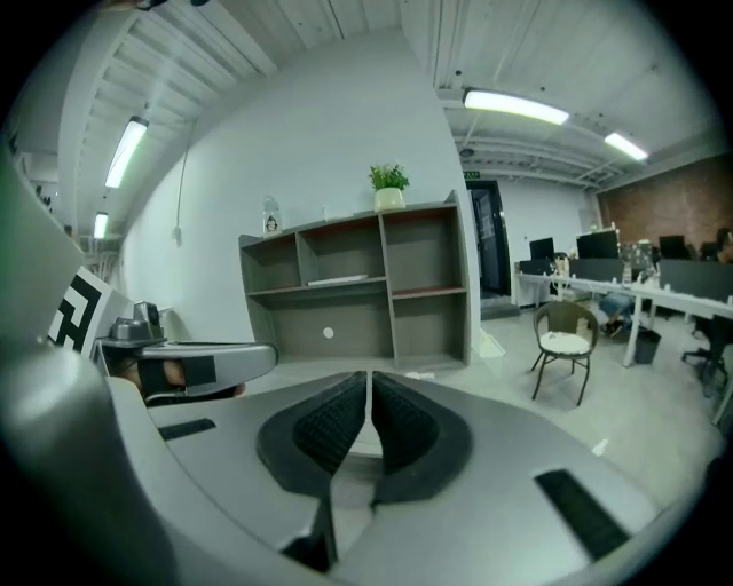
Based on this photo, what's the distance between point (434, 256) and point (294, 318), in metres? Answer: About 0.656 metres
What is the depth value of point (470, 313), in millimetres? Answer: About 512 millimetres
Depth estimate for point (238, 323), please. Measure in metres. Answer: About 0.852 metres
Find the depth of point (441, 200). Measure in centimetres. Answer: About 58.4 centimetres
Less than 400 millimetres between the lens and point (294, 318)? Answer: No
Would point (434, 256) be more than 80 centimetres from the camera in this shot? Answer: No
